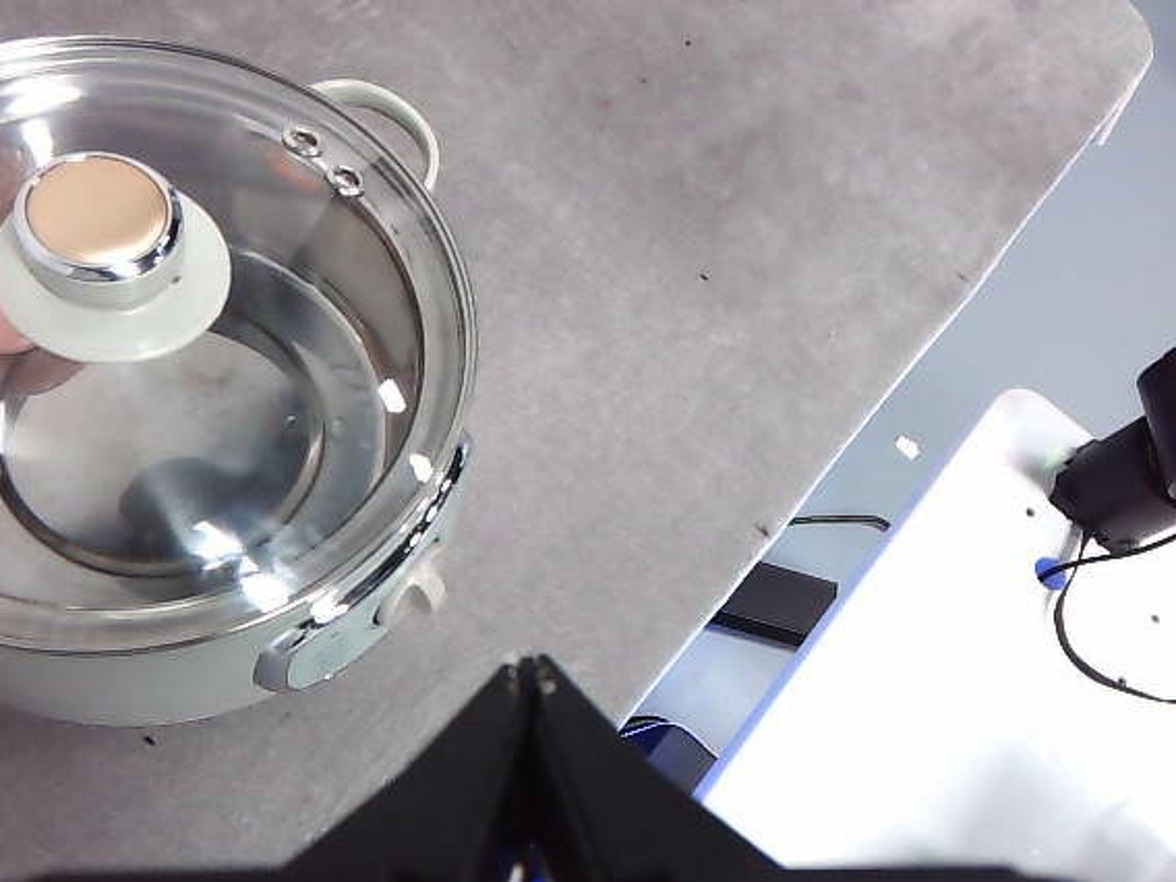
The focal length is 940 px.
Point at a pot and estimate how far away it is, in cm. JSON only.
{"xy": [123, 671], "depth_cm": 29.7}
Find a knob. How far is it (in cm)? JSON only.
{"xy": [106, 249], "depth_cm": 27.2}
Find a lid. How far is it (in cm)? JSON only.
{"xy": [288, 311], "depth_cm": 43.1}
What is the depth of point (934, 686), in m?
0.50
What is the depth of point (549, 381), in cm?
51.7
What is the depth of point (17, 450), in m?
0.41
